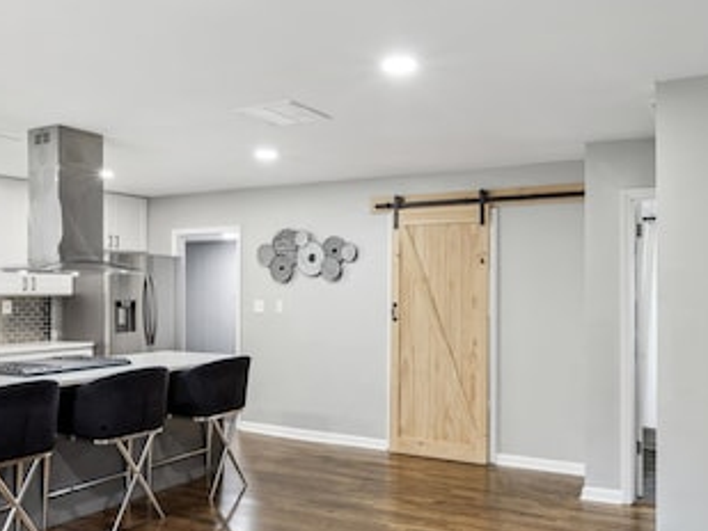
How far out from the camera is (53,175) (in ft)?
14.7

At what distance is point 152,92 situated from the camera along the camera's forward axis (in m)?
3.80

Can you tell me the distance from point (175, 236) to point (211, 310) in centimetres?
86

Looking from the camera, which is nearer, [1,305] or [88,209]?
[88,209]

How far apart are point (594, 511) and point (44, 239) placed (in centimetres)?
391

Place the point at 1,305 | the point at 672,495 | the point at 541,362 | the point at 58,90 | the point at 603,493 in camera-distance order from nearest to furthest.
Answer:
the point at 672,495 → the point at 58,90 → the point at 603,493 → the point at 541,362 → the point at 1,305

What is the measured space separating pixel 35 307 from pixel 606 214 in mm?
5432

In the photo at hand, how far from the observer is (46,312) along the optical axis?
711cm

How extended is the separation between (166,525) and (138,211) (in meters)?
4.27

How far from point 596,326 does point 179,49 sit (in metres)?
3.12

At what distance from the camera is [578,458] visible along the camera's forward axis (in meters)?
5.15

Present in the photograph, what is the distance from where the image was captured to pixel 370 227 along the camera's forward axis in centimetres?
624

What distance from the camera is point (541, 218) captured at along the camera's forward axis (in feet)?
17.8

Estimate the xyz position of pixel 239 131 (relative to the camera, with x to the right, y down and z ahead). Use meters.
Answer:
(-0.72, -0.86, 4.62)

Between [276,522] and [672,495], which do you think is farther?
[276,522]

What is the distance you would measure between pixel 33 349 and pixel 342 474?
3006 millimetres

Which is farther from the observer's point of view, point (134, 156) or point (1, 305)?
point (1, 305)

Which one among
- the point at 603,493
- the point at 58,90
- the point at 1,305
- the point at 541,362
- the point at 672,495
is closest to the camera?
the point at 672,495

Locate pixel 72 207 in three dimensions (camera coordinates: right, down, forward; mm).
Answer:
(-1756, -355, 4544)

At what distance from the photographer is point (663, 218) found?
3.25m

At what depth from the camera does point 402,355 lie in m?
6.00

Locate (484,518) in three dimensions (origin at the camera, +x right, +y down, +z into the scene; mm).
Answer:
(818, 1572, 4129)

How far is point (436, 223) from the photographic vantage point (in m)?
5.89
